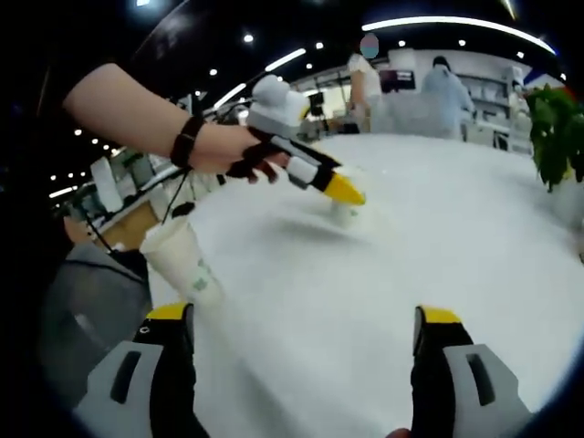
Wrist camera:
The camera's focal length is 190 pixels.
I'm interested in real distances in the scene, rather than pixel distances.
distance from pixel (300, 76) to pixel (324, 371): 245 inches.
depth at pixel (323, 378): 5 inches.
pixel (300, 76)-pixel (403, 276) closer to camera: Pixel (403, 276).
closer to camera (pixel (281, 172) vs pixel (324, 371)): Pixel (324, 371).
depth order pixel (239, 135) vs pixel (244, 348) - farther: Pixel (239, 135).
pixel (244, 348) → pixel (281, 172) length: 23 inches.
